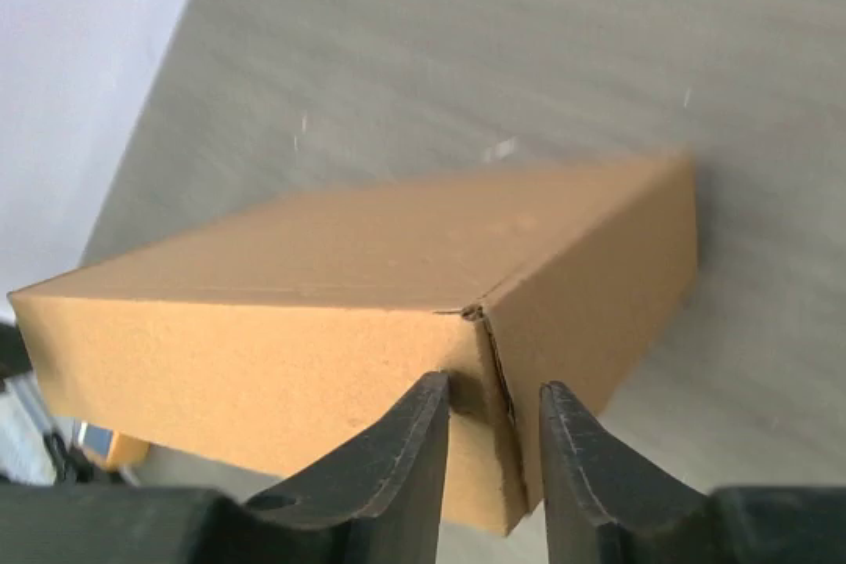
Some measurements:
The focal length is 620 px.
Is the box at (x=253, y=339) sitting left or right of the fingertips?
left
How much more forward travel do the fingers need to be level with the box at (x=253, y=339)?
28 mm
